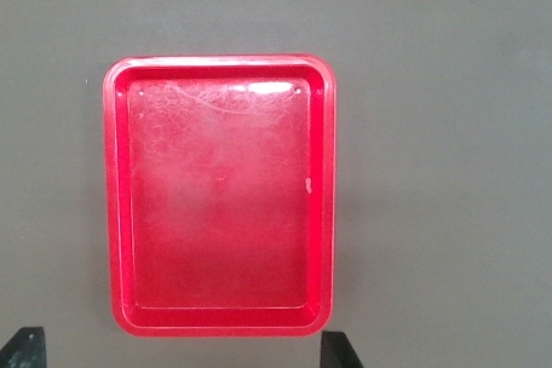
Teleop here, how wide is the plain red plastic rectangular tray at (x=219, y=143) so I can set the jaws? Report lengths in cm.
26.5 cm
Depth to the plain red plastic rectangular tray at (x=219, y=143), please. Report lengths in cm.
56.9 cm
